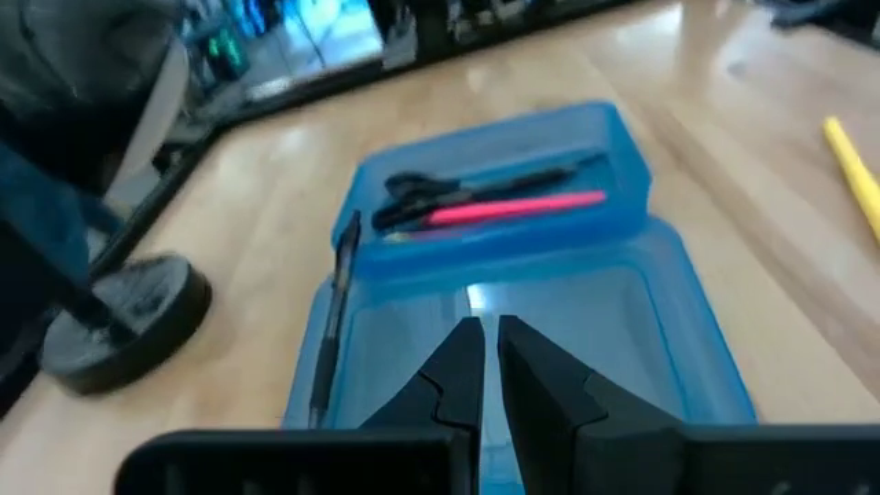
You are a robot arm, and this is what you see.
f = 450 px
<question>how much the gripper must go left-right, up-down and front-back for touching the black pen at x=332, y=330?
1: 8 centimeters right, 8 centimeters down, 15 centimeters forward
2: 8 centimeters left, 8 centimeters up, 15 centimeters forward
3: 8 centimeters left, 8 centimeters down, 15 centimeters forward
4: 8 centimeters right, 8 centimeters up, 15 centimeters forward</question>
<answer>3</answer>
